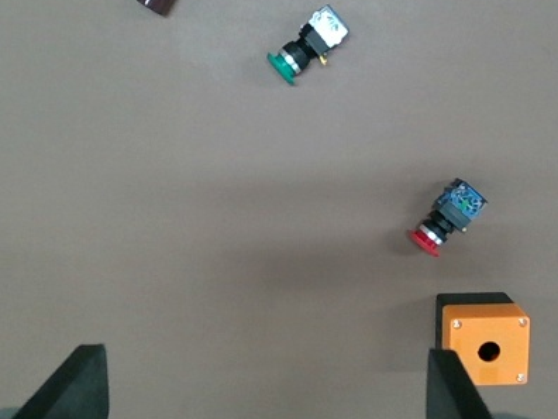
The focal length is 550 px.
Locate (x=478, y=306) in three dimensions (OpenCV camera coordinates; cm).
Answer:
(20.5, 9.9, 55.9)

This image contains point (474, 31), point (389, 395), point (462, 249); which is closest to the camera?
point (474, 31)

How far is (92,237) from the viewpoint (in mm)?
595

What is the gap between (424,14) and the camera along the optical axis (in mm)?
518

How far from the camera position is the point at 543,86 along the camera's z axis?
527 mm

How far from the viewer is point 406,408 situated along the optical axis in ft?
2.04

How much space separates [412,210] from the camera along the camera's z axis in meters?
0.57

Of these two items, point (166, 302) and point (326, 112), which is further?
point (166, 302)

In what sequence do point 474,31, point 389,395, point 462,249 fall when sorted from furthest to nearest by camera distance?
1. point 389,395
2. point 462,249
3. point 474,31

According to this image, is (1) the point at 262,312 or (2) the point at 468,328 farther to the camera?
(1) the point at 262,312

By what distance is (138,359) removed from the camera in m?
0.63

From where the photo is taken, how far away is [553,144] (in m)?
0.54

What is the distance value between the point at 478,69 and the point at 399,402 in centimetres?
37.1

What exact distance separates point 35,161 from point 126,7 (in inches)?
7.33

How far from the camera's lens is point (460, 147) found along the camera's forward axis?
54.7 centimetres

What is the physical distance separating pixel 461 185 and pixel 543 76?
138 mm

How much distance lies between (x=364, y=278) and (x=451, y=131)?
0.18 metres

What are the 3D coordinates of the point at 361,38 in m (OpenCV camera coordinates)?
(0.082, -0.170, 0.527)

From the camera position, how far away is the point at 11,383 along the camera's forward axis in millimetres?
642

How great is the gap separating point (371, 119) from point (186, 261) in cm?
24.6

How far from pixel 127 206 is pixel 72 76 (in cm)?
14.4

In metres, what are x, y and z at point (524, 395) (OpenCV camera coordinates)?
(0.273, 0.206, 0.607)

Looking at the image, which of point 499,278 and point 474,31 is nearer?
point 474,31
